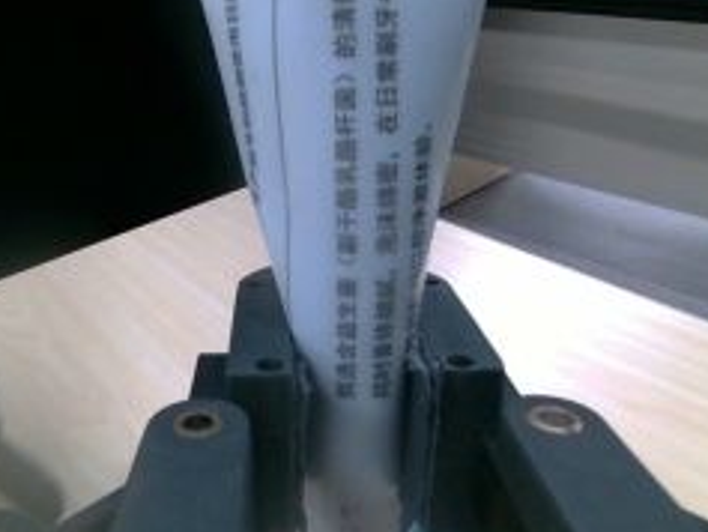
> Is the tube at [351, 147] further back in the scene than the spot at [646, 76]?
No.
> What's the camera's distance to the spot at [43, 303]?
50.7 centimeters.
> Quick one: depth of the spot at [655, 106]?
149.6 centimeters.
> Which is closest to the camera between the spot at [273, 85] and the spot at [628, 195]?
The spot at [273, 85].
